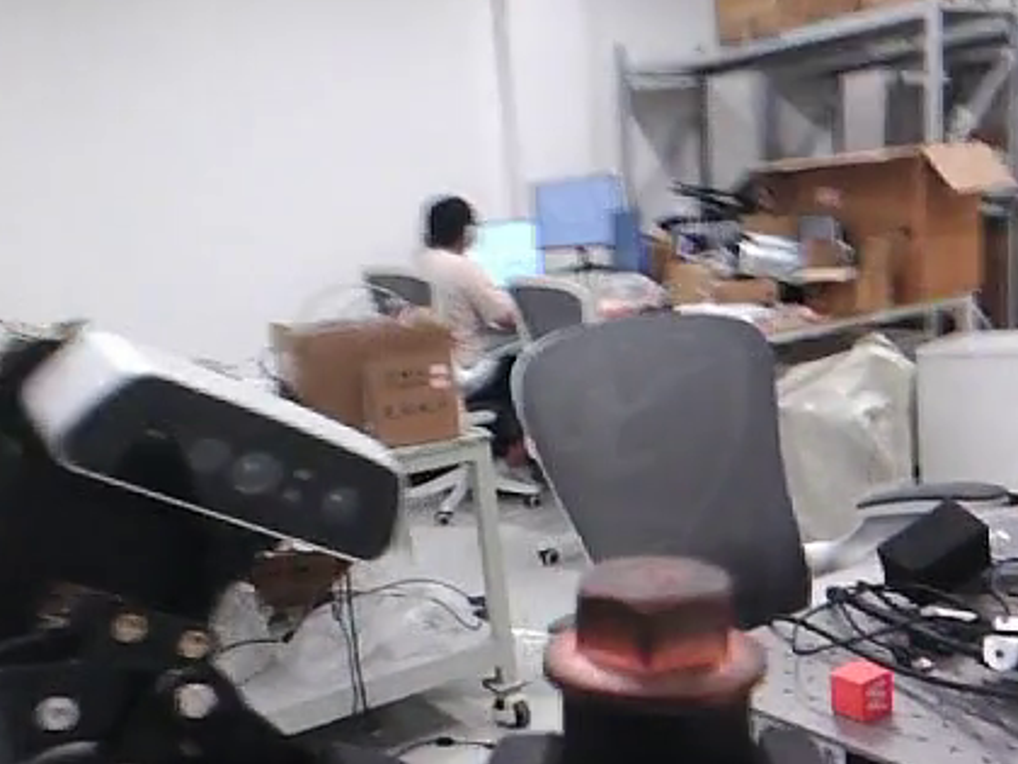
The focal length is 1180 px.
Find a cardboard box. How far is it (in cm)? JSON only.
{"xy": [376, 374], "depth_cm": 290.2}
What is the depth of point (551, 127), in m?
5.30
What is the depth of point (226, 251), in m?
4.52
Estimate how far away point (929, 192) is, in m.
4.45
